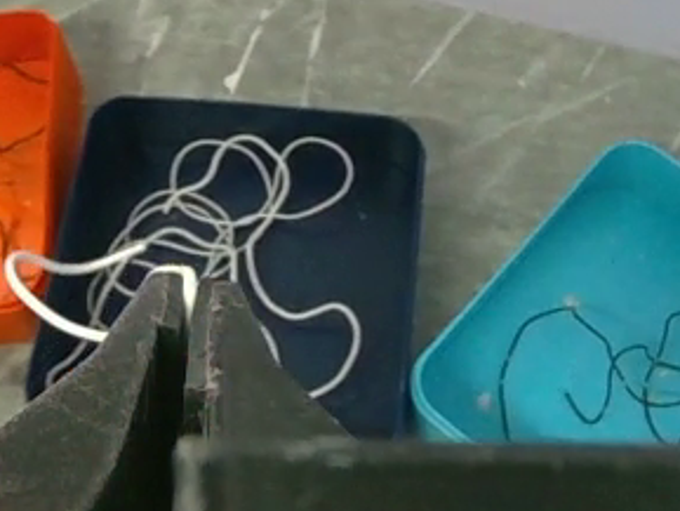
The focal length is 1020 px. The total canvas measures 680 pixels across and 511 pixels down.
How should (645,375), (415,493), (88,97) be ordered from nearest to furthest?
(415,493) < (645,375) < (88,97)

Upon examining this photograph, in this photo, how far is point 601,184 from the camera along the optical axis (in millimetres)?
567

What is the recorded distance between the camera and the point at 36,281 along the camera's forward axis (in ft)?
1.709

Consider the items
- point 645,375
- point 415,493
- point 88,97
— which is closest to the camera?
point 415,493

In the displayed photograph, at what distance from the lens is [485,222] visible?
0.581m

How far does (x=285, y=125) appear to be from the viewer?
559mm

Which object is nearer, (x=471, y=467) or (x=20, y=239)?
(x=471, y=467)

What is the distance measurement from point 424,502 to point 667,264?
22.06 inches

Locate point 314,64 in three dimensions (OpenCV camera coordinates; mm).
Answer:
(-17, -117, 621)

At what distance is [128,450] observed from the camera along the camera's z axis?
0.278 ft

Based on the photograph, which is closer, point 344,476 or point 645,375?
point 344,476

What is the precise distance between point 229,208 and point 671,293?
0.242m

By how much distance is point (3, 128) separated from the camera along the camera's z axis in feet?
1.975

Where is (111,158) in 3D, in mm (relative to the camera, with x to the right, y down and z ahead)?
(-129, -54, 564)

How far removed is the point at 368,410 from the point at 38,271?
0.646 feet

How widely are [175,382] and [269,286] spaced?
457 millimetres

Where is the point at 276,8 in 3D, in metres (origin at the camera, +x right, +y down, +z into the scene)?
(-0.041, -0.157, 0.638)

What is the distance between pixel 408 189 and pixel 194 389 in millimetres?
472

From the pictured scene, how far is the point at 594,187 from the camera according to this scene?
0.564 metres

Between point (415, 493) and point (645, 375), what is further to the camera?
point (645, 375)

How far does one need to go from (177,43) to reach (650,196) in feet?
0.960

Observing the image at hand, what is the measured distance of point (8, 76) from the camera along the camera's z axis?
616 mm

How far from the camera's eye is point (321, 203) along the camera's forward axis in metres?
0.579
